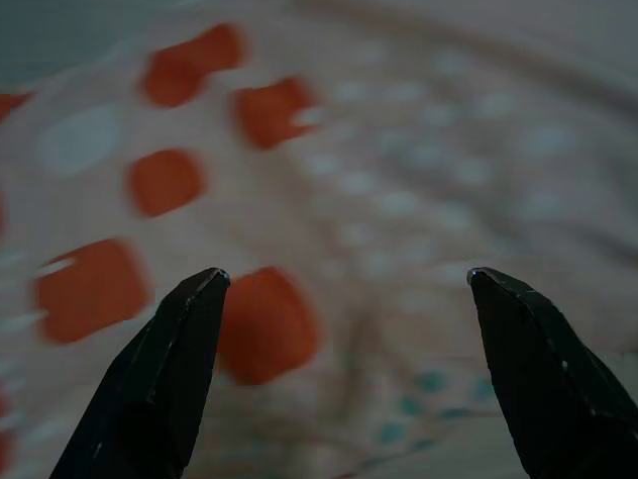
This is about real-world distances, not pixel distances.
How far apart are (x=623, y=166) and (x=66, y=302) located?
264 millimetres

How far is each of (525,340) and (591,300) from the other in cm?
11.7

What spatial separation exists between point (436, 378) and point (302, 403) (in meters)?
0.070

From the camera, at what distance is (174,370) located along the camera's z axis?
0.247ft

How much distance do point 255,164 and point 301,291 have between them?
74 millimetres

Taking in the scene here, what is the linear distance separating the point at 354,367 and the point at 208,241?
4.11 inches

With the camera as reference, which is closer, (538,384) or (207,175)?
(538,384)

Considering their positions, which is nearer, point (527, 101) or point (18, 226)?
point (527, 101)

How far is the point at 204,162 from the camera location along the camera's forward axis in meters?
0.239

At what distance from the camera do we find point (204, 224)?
0.232 metres

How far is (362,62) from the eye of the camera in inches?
8.38

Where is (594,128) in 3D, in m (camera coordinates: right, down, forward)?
(0.113, -0.045, 0.168)

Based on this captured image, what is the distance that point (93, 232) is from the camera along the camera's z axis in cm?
23.0

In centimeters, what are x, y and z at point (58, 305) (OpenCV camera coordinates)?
(-13.3, 3.4, 21.3)

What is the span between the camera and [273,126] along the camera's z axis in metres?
0.226

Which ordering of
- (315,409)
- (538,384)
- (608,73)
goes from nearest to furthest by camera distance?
(538,384) → (608,73) → (315,409)

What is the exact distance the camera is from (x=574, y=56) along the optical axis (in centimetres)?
17.4

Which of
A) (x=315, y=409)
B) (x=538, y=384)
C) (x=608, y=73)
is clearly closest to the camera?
(x=538, y=384)

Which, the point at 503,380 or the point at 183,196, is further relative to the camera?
the point at 183,196

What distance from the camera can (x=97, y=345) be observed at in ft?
0.678

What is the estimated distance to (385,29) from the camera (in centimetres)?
21.0

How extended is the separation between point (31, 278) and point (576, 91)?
275 millimetres

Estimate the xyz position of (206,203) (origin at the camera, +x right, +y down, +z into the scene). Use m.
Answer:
(-0.063, -0.020, 0.234)
